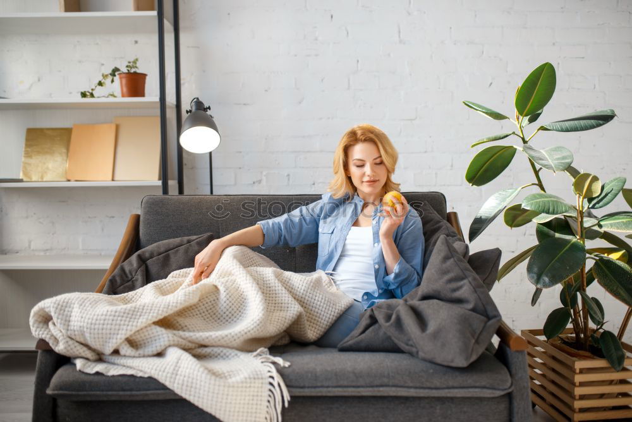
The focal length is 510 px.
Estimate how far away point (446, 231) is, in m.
1.943
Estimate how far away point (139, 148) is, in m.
2.830
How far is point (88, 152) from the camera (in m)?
2.826
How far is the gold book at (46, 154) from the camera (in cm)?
288.1
